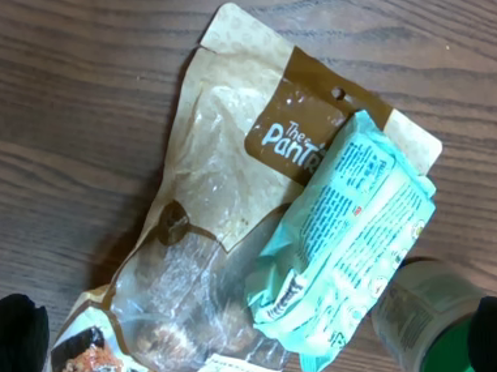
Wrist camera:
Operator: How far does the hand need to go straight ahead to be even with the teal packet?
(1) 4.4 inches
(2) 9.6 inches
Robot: (1) 4.4 inches
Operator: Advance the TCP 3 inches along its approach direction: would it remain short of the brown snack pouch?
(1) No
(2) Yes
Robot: (2) Yes
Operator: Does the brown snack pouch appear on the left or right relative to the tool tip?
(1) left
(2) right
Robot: (2) right
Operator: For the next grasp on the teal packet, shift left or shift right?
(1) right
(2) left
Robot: (1) right
